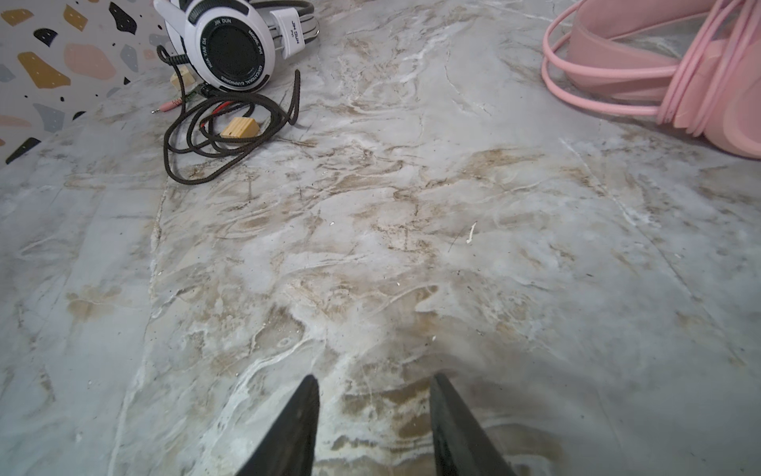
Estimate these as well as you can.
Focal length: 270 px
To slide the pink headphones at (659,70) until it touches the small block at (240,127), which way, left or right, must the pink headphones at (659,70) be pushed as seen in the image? left
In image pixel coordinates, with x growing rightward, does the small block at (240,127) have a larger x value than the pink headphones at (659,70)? no
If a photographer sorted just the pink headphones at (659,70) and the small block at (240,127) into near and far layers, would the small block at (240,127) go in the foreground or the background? the background
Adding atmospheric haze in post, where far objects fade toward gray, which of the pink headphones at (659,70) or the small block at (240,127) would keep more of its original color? the pink headphones
